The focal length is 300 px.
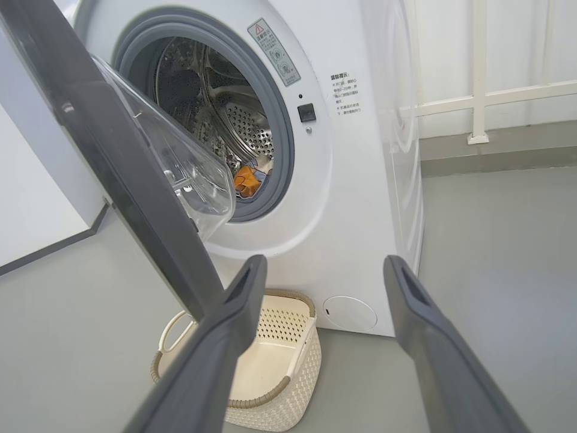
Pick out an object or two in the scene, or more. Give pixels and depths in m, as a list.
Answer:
- washer (353, 211): 0.393 m

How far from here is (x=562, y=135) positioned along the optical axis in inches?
31.30

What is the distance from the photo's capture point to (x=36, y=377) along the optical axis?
2.551 ft

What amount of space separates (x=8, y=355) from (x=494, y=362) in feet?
4.197

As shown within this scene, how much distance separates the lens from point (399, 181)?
43.1 centimetres

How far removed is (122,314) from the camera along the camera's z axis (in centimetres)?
90.0

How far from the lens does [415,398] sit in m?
0.420

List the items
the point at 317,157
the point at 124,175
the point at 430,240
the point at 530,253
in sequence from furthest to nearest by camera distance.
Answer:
the point at 430,240 > the point at 530,253 > the point at 317,157 > the point at 124,175

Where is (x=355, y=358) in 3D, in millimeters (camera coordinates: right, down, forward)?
(121, 254, 512)

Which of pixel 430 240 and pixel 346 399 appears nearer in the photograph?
pixel 346 399

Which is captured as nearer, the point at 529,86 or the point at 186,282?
the point at 186,282

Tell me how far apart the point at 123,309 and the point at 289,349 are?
1.987ft

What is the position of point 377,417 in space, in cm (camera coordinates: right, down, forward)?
(13.2, 29.8, 41.7)

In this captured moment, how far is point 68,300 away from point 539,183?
157.2 centimetres

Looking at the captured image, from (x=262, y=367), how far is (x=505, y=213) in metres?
0.691

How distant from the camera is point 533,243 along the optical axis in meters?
0.588

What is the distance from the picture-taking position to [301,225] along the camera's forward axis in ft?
1.528

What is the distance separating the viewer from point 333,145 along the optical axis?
14.15 inches
